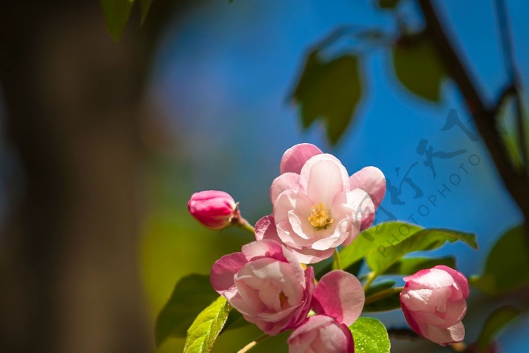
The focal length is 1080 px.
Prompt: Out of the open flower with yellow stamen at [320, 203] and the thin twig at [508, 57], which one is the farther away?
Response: the thin twig

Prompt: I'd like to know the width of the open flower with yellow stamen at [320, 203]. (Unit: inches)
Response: 1.8 inches

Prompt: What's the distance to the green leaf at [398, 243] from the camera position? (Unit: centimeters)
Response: 36.2 centimeters

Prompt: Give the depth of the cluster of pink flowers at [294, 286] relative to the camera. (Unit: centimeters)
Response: 33.4 centimeters

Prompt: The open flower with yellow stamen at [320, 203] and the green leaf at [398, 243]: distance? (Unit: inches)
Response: 1.3 inches

